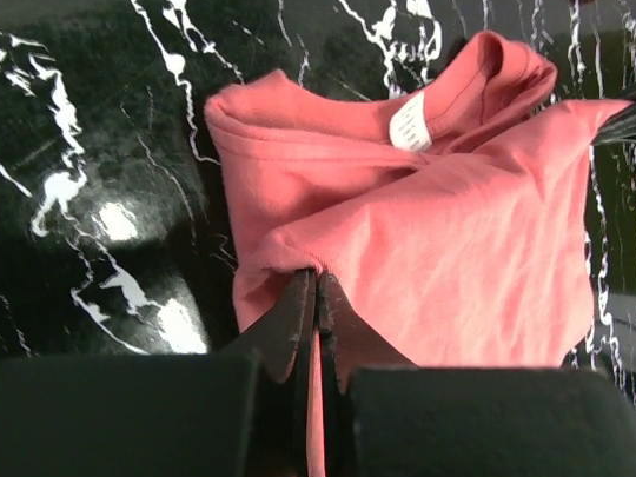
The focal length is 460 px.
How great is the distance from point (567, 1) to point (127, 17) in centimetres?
33.6

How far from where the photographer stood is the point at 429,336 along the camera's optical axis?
0.676 ft

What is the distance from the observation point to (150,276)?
0.160m

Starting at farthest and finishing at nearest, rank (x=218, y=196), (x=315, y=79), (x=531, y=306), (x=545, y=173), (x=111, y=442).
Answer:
(x=531, y=306)
(x=545, y=173)
(x=315, y=79)
(x=218, y=196)
(x=111, y=442)

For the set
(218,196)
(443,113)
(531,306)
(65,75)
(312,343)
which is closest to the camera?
(312,343)

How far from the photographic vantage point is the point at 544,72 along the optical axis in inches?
10.64

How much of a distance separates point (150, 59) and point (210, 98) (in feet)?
0.075

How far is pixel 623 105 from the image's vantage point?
0.249m

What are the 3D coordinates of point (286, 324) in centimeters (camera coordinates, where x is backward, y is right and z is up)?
(-9.8, -0.7, -1.8)

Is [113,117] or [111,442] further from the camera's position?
[113,117]

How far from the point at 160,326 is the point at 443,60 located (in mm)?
201

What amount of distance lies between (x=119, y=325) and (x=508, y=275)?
186 millimetres

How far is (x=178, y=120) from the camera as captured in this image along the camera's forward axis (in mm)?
160

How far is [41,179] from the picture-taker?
0.136m

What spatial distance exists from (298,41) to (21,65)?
0.334ft

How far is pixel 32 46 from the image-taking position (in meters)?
0.131

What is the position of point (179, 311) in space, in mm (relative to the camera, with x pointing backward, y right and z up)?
(-168, -50, -26)

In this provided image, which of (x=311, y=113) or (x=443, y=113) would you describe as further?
(x=443, y=113)

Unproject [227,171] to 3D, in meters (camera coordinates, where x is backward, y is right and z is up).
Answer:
(-0.164, -0.032, 0.024)

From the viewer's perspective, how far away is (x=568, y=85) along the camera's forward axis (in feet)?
1.161

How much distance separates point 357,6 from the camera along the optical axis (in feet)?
0.680

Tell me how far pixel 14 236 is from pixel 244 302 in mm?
72

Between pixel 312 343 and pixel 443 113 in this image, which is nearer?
pixel 312 343
